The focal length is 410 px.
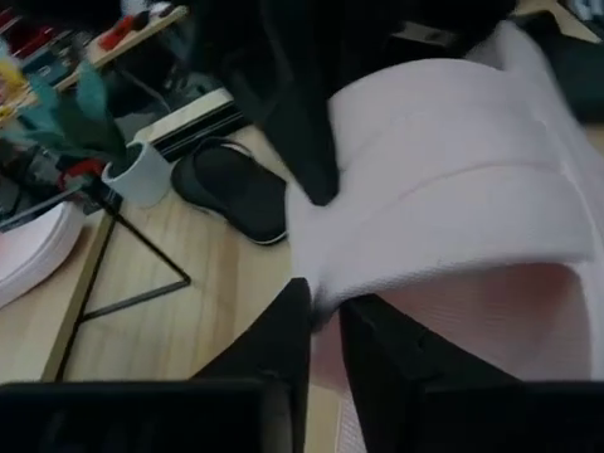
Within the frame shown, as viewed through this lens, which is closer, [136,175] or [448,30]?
[448,30]

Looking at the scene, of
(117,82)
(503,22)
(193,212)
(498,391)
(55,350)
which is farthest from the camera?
(117,82)

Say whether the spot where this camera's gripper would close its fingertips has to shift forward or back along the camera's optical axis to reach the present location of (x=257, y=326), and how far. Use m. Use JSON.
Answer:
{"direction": "back", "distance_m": 0.034}

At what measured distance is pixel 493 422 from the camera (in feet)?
0.14

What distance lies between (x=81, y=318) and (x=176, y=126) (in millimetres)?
421

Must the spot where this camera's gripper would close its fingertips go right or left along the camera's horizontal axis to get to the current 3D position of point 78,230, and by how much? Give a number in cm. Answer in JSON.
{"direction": "left", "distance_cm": 22.6}

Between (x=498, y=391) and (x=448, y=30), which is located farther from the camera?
(x=448, y=30)

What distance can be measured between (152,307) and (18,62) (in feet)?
8.23

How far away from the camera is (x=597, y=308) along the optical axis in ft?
0.26

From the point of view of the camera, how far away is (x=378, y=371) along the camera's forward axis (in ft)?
0.25

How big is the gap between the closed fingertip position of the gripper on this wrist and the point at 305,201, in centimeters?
3.6

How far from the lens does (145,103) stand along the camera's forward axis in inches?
98.48

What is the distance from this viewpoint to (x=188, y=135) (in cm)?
73.9

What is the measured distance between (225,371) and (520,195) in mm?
69

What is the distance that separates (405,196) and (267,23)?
6.9 cm

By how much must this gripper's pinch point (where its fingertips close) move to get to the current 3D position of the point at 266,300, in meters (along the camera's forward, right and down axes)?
(0.334, -0.046, 0.060)

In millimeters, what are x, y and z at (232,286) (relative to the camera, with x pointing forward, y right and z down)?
(480, -83, 71)

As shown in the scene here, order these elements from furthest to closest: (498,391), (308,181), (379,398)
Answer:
1. (308,181)
2. (379,398)
3. (498,391)

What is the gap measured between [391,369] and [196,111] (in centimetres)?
82.1

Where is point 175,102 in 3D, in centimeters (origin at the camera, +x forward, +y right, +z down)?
(256.9, -80.9, -79.0)

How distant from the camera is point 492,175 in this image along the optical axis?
9.1 centimetres

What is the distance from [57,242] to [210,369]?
377 mm

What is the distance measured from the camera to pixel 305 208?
0.13m

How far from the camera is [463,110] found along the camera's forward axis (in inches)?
4.28

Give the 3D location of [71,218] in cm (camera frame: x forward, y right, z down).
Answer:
(38.9, -22.6, -0.8)

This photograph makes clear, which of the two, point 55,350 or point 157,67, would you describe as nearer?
point 55,350

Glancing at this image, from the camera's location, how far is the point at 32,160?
120.77 inches
